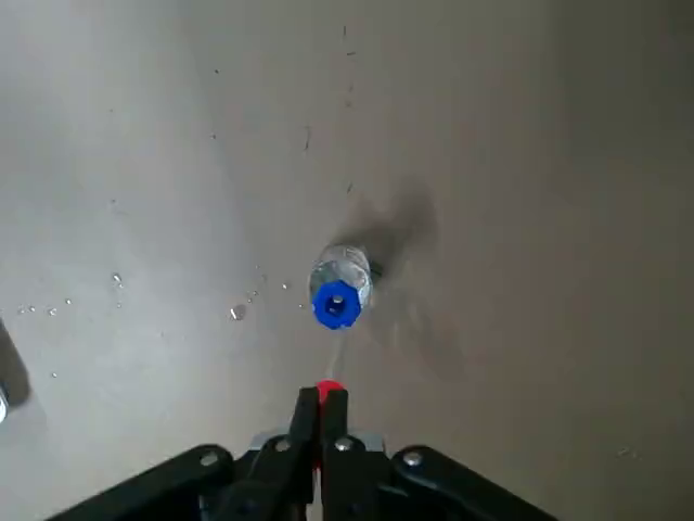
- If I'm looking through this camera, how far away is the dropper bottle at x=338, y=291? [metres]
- The depth is 0.305 m.
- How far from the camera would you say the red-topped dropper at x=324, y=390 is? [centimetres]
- About 14.5 cm from the camera.
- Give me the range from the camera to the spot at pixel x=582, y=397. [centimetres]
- Somewhere near 44.1 cm.
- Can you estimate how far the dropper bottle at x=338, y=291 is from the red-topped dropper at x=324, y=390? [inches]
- Approximately 6.4 in.
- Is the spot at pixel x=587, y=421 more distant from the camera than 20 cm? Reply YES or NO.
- YES
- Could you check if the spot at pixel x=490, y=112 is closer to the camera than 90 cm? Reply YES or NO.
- YES
